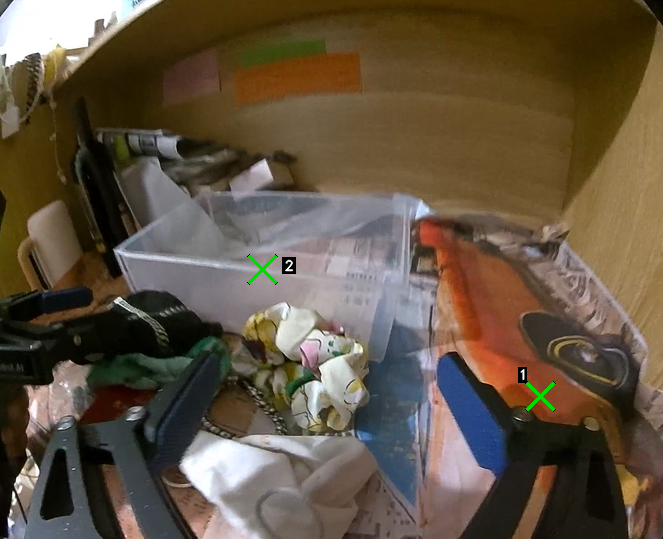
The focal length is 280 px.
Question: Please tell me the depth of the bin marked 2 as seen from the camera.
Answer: Approximately 7.0 in.

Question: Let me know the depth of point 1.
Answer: Approximately 5.7 in.

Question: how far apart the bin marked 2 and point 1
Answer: Approximately 8.6 in.

